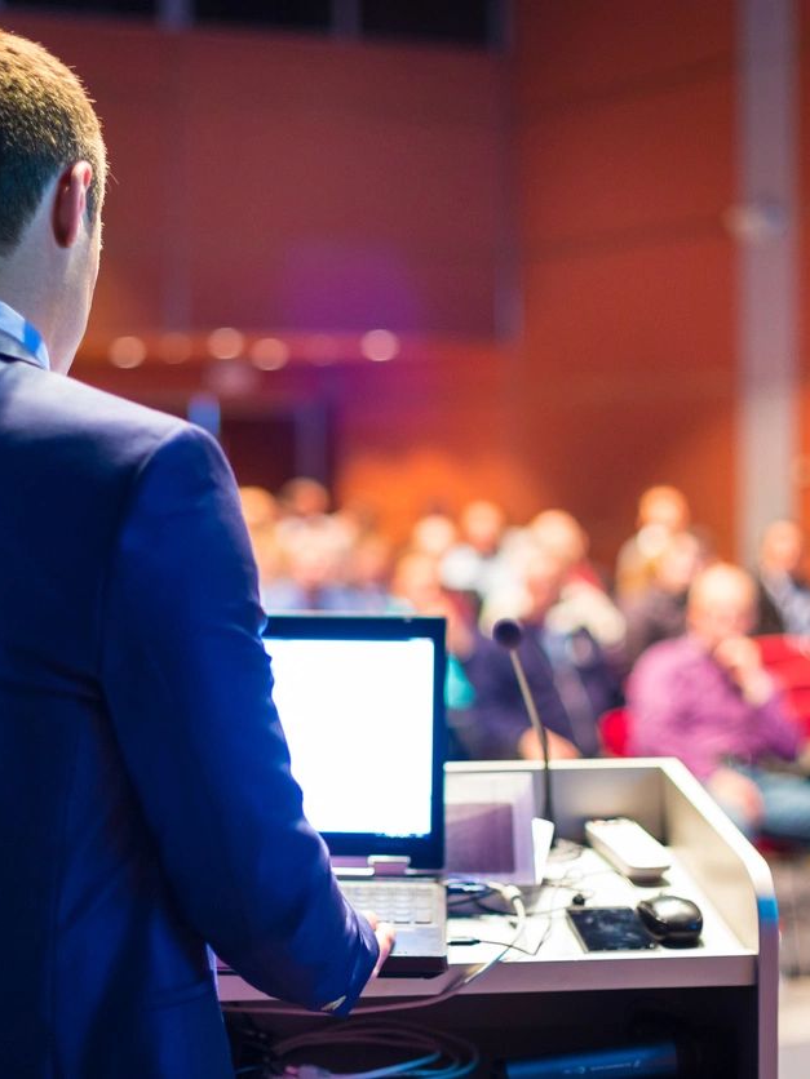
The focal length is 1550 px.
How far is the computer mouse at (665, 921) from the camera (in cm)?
206.4
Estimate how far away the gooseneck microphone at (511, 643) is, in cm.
245.9
